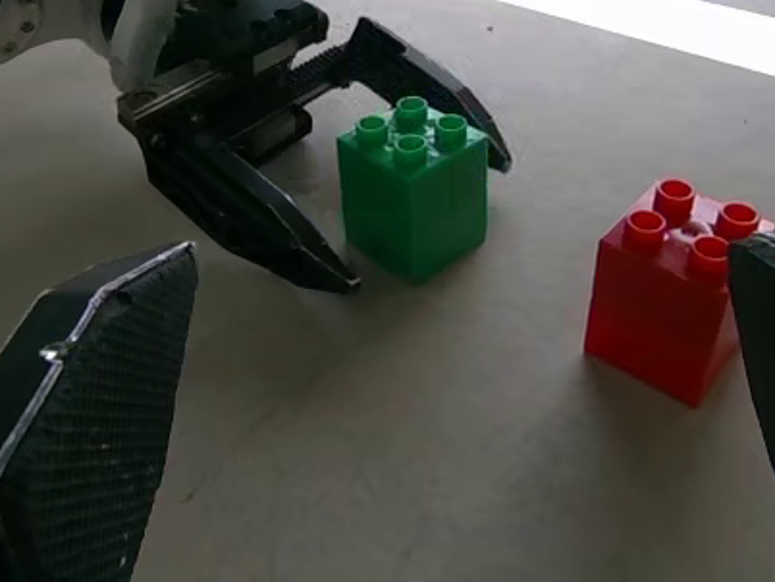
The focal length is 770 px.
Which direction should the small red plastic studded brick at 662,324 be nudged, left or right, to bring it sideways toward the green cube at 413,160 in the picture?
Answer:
Left.
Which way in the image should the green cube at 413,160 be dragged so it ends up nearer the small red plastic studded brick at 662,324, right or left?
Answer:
Right.
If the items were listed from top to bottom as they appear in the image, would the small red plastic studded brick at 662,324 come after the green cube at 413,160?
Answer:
Yes.
